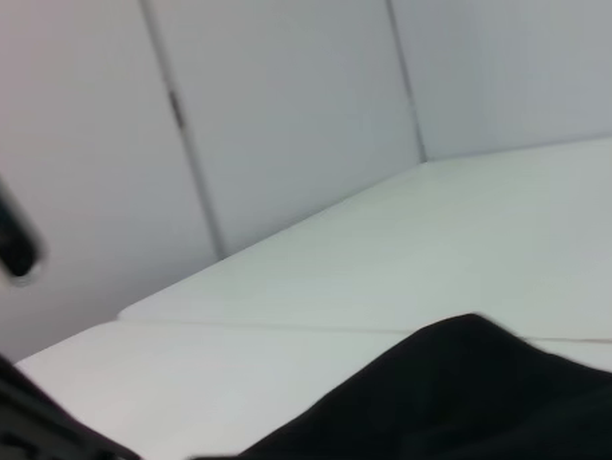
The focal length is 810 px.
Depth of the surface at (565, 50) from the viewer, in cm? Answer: 105.0 cm
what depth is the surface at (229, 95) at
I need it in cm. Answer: 106.3 cm
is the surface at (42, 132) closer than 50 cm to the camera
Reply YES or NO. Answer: NO
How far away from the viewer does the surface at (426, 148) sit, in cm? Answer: 126.3 cm
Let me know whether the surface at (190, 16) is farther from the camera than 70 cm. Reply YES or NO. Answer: YES
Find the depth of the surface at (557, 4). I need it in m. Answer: 1.035 m
